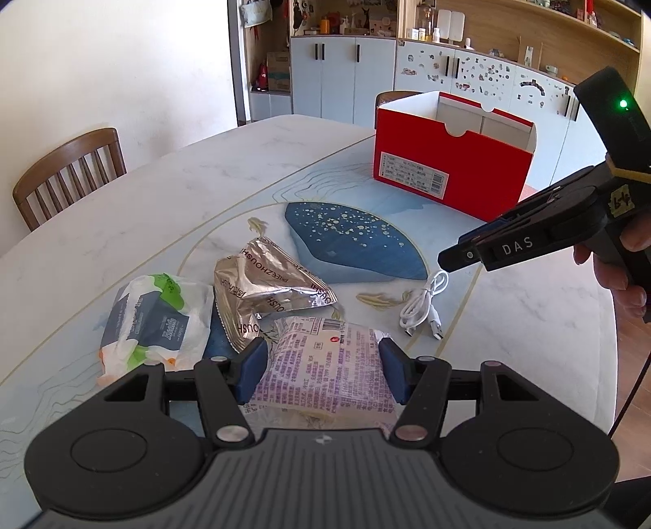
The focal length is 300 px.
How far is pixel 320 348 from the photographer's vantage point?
13.8 cm

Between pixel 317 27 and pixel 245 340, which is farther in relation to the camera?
pixel 317 27

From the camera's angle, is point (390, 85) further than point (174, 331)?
Yes

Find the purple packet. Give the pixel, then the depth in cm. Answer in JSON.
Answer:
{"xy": [326, 366], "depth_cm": 13.0}

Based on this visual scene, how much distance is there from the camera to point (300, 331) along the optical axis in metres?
0.147

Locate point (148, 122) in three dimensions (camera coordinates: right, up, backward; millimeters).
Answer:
(-691, 584, -949)

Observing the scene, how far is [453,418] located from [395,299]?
0.114 m

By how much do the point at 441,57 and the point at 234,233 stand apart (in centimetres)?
195.4

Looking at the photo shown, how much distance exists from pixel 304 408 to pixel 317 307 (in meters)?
0.138

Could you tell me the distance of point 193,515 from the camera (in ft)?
0.113

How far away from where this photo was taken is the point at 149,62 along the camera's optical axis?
80.6cm

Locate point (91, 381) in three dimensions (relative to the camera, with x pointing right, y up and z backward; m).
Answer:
(-0.193, -0.091, -0.187)

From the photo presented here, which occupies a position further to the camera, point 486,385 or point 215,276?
point 215,276

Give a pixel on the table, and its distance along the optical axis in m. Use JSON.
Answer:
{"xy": [163, 195], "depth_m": 0.400}

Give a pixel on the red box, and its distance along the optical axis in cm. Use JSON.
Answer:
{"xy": [452, 163], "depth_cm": 33.6}

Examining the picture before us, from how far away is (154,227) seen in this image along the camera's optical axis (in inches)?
13.42

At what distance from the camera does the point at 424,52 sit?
1534 mm

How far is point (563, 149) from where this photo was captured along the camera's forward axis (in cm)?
131.8

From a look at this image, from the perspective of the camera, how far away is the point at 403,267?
0.947 feet

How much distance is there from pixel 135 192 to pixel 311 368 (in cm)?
44.6
